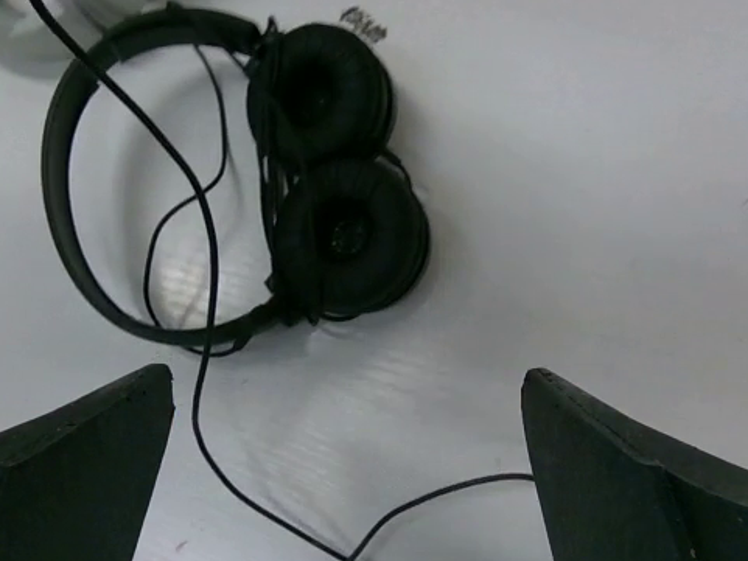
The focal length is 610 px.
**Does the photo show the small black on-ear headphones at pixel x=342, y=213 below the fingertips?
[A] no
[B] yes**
A

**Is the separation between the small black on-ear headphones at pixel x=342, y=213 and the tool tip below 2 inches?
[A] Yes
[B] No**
B

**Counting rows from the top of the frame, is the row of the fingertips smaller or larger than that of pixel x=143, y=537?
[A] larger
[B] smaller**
B

